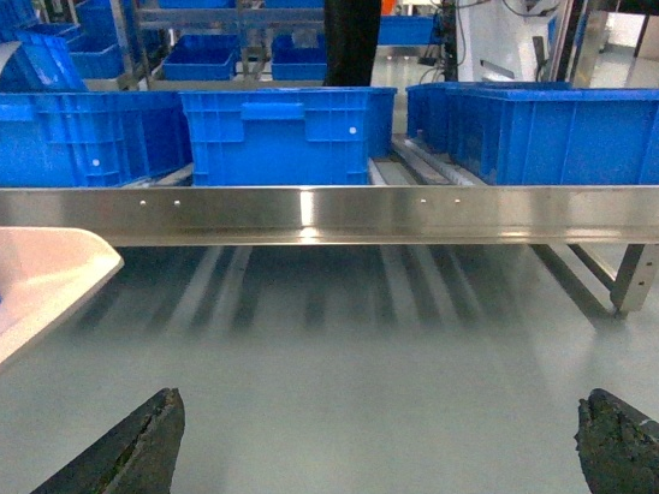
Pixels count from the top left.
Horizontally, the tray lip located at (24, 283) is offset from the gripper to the left.
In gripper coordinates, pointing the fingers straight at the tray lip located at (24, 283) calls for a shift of 23 cm to the left and 9 cm down.
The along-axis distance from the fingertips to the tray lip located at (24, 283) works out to 22 cm.
